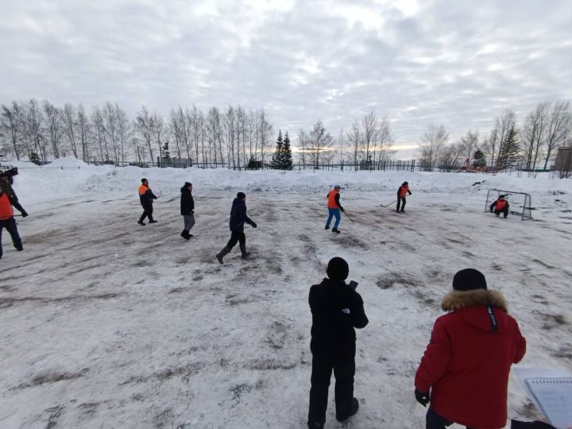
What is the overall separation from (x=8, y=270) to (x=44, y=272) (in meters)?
0.88

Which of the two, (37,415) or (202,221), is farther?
(202,221)

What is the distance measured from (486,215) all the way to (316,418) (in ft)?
47.4

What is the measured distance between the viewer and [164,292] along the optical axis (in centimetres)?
534

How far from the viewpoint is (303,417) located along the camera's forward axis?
110 inches

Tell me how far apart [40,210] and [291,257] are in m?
13.7

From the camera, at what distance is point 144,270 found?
6402 millimetres

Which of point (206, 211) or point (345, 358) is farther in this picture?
point (206, 211)

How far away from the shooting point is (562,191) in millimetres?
18344

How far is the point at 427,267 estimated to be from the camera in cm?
674

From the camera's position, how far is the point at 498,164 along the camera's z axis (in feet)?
160

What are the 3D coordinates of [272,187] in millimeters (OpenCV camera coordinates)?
(-1102, -2237, 23469)

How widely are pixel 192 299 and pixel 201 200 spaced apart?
1292cm

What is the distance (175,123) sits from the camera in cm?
4703

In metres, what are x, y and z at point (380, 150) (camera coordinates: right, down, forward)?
(16.39, -11.14, 48.62)

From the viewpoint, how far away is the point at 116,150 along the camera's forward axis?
49219mm

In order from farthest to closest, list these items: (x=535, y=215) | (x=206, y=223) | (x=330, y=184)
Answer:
(x=330, y=184) → (x=535, y=215) → (x=206, y=223)

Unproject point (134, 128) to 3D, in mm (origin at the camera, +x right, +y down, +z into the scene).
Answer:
(-26508, -15098, 48906)

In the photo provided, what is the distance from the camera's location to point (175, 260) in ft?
23.1

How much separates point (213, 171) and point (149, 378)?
81.3ft

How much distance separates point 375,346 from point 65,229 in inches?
438

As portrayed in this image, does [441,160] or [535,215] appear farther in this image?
[441,160]

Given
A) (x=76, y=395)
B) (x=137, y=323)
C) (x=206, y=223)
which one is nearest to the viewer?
(x=76, y=395)
